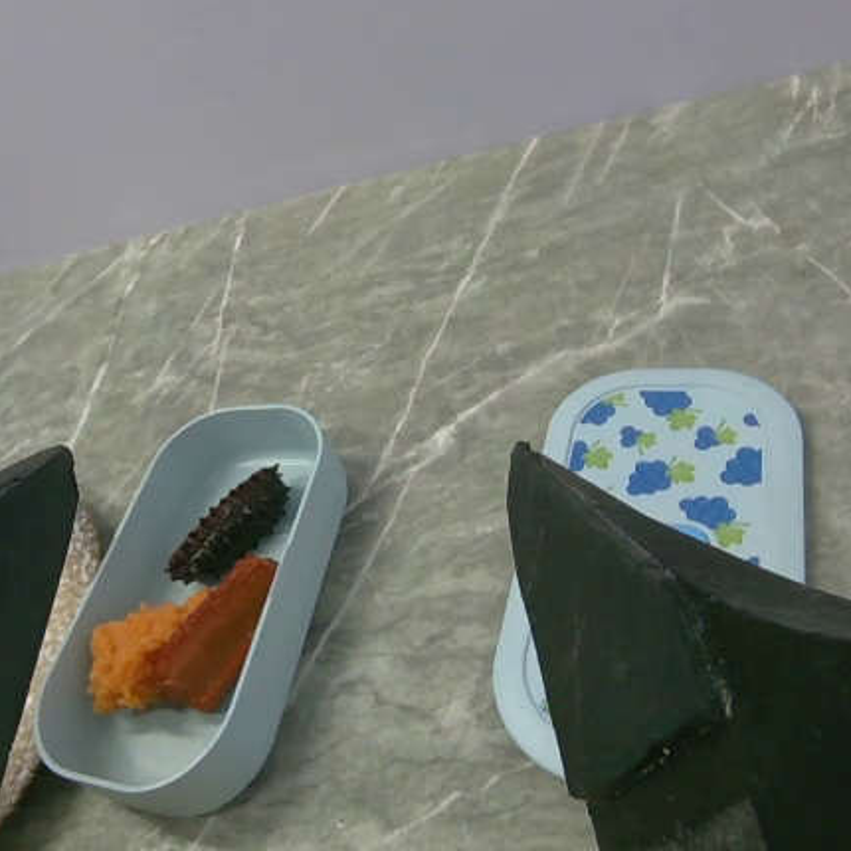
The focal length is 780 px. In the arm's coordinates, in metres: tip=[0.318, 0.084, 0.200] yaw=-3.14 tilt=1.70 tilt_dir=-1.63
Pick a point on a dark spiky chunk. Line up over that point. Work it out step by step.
Dark spiky chunk: at (248, 513)
Going straight down, the gripper lands at: (533, 808)
Gap right in the image ≈ -0.105 m
Gap up in the image ≈ 0.138 m
Image right, in the arm's axes = (cos(yaw), sin(yaw)) = (cos(-3.14), sin(-3.14)) = (-1.000, -0.002)
Image up, in the arm's axes = (-sin(yaw), cos(yaw)) = (0.002, -1.000)
Move = gap right · image right + gap up · image up = -0.105 · (-1.000, -0.002) + 0.138 · (0.002, -1.000) = (0.105, -0.138) m
Goal = tip + move = (0.318, 0.084) + (0.105, -0.138) = (0.423, -0.054) m
Distance to move = √(0.105² + (-0.138)²) = 0.173 m
Lined up before moving (within 0.02 m)? 0.173 ≥ 0.02, so no
